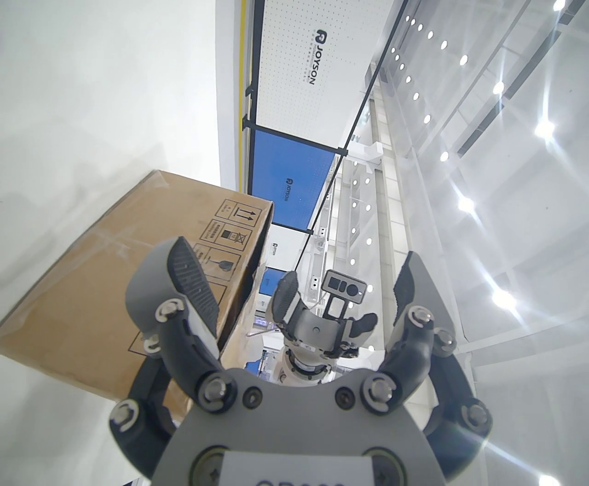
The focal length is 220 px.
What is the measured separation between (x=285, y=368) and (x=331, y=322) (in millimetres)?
121

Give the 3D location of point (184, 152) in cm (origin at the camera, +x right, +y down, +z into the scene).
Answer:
(-18.5, -14.6, 34.4)

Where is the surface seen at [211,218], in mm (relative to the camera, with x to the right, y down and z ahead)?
(-101, -28, 248)

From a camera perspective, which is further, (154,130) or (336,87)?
(336,87)

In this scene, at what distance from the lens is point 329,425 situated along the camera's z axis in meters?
0.056

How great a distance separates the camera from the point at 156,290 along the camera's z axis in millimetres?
81

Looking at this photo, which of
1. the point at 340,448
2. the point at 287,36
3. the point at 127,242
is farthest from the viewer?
the point at 287,36

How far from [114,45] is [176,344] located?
26.7 cm

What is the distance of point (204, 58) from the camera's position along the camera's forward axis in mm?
317

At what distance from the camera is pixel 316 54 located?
1.770 meters

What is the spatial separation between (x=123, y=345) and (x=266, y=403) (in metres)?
0.160

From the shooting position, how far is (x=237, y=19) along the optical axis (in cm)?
149.8

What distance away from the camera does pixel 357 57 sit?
1.741 meters

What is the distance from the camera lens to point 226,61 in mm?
1565

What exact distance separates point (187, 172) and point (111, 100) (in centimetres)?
17.6

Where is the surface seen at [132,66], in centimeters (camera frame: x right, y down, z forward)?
(-16.8, -17.7, 20.3)

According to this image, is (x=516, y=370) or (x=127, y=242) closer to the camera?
(x=127, y=242)

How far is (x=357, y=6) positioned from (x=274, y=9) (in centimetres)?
62.8

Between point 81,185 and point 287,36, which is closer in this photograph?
point 81,185

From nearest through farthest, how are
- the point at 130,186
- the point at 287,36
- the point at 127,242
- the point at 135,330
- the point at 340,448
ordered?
the point at 340,448 < the point at 135,330 < the point at 127,242 < the point at 130,186 < the point at 287,36

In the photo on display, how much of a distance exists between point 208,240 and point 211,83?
301mm

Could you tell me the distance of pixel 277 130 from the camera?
7.684 ft

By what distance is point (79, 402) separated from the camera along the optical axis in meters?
0.211
